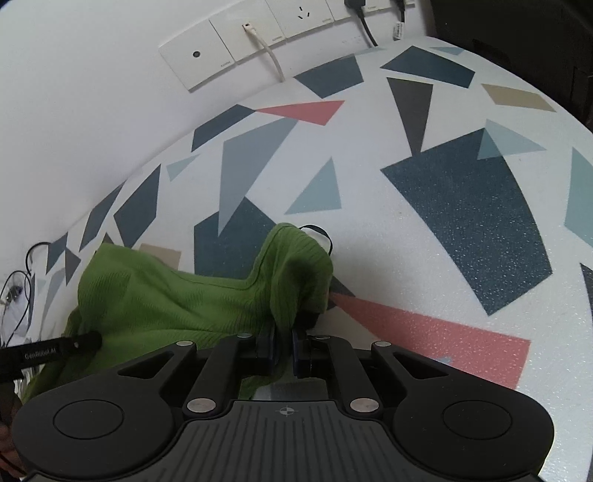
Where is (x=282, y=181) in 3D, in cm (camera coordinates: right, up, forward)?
(0.0, 6.9, 24.7)

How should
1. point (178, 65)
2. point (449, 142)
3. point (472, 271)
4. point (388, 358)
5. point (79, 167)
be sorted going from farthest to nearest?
1. point (79, 167)
2. point (178, 65)
3. point (449, 142)
4. point (472, 271)
5. point (388, 358)

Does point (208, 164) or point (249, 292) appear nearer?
point (249, 292)

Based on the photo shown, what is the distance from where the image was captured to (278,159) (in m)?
0.27

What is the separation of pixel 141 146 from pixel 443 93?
0.45 meters

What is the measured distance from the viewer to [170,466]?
3.6cm

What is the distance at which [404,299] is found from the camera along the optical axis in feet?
0.50

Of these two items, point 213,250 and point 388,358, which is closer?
point 388,358

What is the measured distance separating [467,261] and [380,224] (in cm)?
6.6

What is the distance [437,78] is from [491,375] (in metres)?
0.32

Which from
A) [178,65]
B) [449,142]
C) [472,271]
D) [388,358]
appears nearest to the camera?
[388,358]

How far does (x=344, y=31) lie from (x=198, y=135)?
28.9cm

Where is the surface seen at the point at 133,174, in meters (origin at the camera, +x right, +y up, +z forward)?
(-0.263, 0.147, 0.426)

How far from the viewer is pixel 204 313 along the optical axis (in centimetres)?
17.5

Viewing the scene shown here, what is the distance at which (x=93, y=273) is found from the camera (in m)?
0.22

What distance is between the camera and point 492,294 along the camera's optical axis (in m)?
0.13

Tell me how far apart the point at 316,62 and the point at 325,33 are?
53 mm

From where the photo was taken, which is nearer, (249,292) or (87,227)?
(249,292)

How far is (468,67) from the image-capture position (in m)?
0.23

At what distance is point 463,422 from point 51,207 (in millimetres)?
662

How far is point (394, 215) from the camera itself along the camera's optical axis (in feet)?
0.60

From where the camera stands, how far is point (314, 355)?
0.09 meters

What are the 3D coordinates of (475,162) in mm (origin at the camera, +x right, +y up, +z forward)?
(154, 76, 173)
